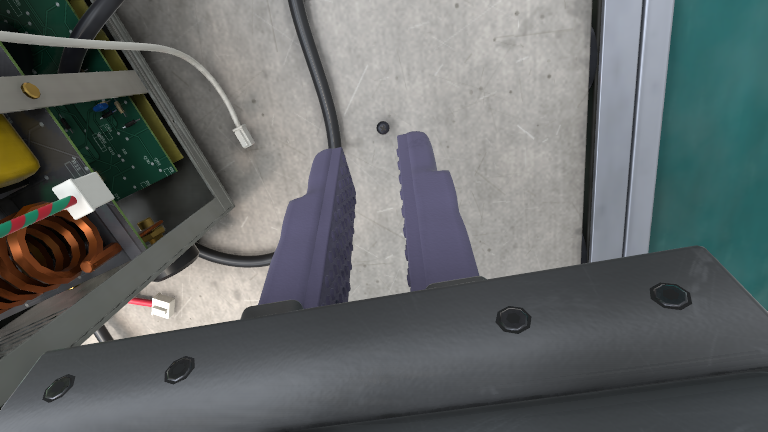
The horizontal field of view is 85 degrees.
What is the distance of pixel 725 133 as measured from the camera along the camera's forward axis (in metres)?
0.26

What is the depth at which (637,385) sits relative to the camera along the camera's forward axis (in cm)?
5.0

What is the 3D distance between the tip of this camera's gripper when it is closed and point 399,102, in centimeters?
11.4

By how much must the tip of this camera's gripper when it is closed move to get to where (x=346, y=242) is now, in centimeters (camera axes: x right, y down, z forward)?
(-0.8, 2.6, -2.9)

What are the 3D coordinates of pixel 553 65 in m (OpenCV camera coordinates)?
(0.097, -0.086, 0.243)

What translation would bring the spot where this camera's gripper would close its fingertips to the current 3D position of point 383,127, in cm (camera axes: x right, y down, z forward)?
(0.3, -3.3, 9.5)

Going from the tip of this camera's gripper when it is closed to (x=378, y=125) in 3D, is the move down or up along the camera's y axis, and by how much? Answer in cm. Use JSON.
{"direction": "up", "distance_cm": 3.5}

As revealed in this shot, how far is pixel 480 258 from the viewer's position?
0.29 metres

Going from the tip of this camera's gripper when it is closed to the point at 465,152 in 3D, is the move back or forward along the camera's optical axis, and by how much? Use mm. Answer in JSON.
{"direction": "forward", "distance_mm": 111}

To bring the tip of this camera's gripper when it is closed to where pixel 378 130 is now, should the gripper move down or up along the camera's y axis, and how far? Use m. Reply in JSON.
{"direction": "up", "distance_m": 0.032}

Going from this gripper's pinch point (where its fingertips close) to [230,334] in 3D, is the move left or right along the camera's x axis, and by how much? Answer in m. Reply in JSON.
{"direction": "left", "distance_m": 0.022}

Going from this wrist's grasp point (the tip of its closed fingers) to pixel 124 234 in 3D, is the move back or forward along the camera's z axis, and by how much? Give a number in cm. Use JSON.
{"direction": "forward", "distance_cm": 3.3}

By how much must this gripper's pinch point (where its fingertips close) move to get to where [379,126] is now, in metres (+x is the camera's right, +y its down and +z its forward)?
(0.000, -0.034, 0.095)

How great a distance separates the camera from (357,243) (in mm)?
287

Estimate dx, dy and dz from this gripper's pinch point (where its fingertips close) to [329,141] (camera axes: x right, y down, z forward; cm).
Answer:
(-3.0, -2.7, 10.4)

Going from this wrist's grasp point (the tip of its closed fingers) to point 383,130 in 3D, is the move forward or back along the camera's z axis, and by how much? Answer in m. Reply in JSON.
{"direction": "forward", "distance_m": 0.096}

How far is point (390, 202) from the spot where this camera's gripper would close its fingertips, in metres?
0.12
